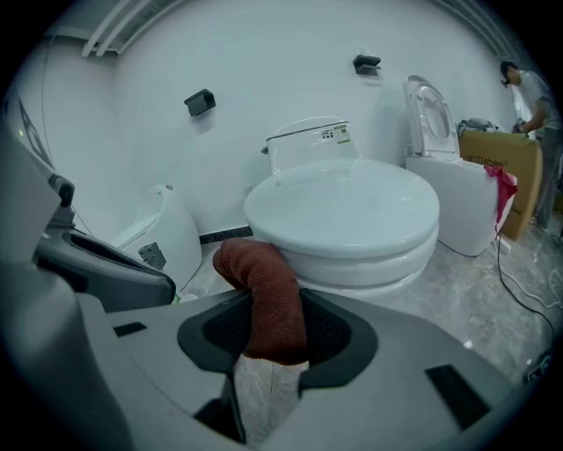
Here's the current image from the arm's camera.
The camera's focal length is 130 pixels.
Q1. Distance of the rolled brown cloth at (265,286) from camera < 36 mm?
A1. no

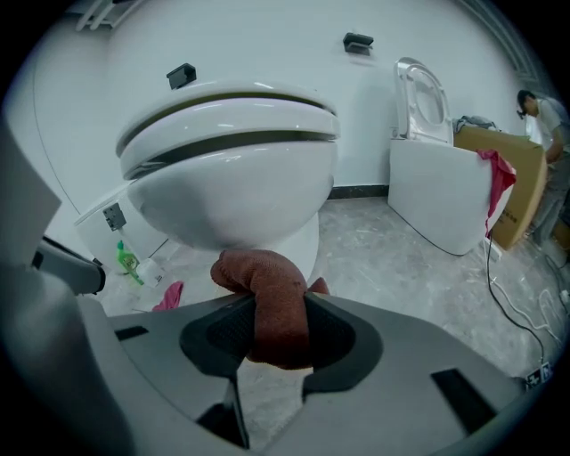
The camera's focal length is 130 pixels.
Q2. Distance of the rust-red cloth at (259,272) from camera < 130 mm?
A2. yes

